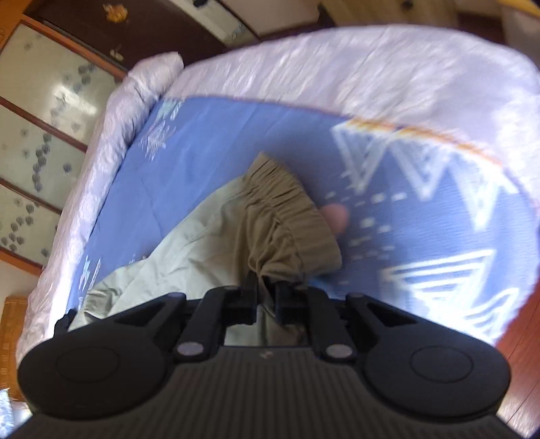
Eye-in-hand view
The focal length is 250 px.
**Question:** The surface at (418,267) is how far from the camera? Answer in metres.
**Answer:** 0.124 m

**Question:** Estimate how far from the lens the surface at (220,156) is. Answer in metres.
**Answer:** 0.307 m

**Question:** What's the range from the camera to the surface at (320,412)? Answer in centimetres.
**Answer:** 3.8 cm

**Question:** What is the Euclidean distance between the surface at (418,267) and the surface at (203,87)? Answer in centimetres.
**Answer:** 53.9 cm

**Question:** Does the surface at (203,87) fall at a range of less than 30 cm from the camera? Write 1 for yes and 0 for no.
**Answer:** 0

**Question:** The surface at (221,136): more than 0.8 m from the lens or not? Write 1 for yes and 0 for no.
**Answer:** 0

